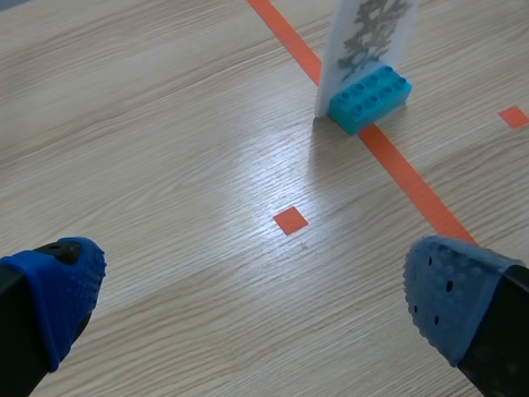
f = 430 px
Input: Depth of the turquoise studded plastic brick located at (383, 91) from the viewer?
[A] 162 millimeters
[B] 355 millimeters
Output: [B] 355 millimeters
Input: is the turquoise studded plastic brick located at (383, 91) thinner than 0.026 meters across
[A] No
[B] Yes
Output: [A] No
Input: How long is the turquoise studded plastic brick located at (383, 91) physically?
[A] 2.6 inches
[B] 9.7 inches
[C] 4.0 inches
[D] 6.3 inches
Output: [A] 2.6 inches
